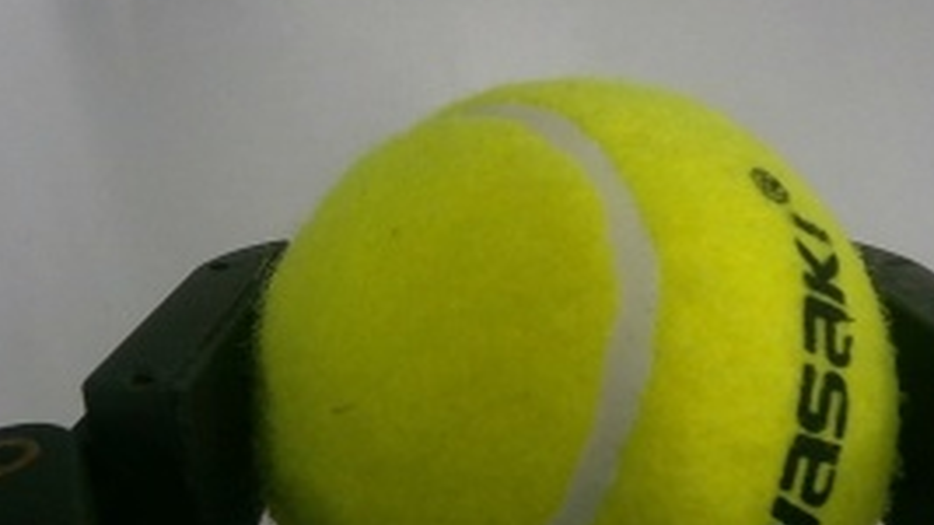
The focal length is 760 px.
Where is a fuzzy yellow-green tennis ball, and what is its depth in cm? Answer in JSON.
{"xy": [575, 358], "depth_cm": 6.4}
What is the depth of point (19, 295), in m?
0.217
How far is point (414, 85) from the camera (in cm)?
22.4
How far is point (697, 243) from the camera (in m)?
0.066
